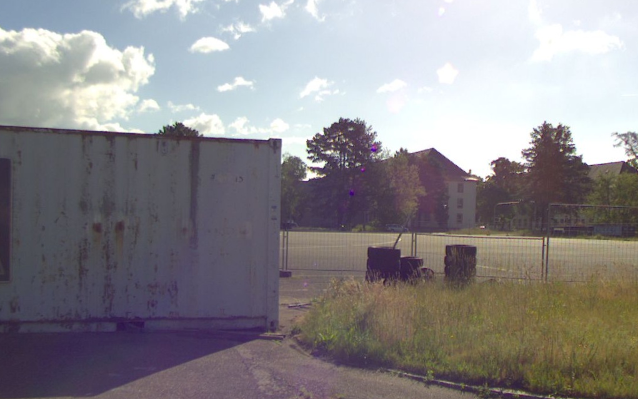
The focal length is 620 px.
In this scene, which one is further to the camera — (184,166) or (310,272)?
(310,272)

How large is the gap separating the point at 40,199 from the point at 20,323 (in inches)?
60.6

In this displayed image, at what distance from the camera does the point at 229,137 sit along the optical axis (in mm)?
8583

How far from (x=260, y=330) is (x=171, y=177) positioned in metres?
2.33

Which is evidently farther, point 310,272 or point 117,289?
point 310,272

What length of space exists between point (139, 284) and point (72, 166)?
171 cm

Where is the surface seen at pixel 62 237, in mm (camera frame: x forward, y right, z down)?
(8011, -3311, 485)

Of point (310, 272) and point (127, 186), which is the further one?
point (310, 272)

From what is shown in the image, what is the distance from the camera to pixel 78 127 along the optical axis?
8.08 metres

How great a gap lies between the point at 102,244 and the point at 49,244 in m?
0.64

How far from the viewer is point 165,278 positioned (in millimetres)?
8361

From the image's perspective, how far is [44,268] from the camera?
7.94m

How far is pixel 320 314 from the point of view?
885 centimetres

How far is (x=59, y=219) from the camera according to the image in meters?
7.99

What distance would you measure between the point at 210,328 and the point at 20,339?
7.44 ft

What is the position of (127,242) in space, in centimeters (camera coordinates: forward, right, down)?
(822, -255, 56)

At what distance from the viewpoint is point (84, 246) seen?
805 centimetres

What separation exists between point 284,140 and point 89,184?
2.65 meters

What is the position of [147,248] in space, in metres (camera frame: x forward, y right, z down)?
(8.31, -2.31, 0.64)

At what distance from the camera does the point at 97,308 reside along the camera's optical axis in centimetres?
809

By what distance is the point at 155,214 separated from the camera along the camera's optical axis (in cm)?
831
